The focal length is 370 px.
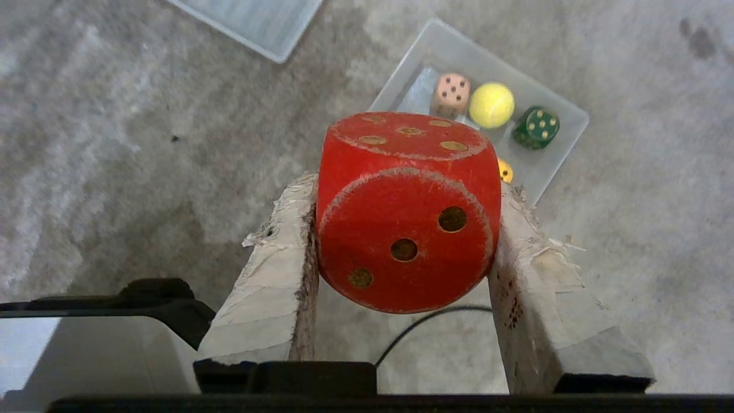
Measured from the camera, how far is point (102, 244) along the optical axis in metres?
0.59

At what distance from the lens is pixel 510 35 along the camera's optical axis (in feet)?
1.90

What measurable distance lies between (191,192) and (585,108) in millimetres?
638

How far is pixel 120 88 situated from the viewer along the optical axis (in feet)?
1.98

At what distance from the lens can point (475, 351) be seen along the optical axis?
0.56m

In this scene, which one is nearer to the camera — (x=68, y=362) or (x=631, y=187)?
(x=68, y=362)

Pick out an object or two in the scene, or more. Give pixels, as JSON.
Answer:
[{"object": "red die", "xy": [407, 213]}, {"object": "dark cable", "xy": [424, 319]}, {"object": "clear box", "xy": [435, 39]}]

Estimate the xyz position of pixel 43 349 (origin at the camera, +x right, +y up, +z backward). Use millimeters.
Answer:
(-295, -129, -337)

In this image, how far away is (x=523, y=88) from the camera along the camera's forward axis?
0.52 meters

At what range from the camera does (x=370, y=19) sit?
0.59 m

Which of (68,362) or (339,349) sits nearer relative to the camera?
(68,362)

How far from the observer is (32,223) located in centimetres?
60.2

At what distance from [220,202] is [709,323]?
780 millimetres

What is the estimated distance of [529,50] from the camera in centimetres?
57.7

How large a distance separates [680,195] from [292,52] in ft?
2.13

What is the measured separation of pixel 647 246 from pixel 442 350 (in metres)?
0.35

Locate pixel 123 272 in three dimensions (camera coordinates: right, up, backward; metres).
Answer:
(-0.391, -0.102, -0.591)
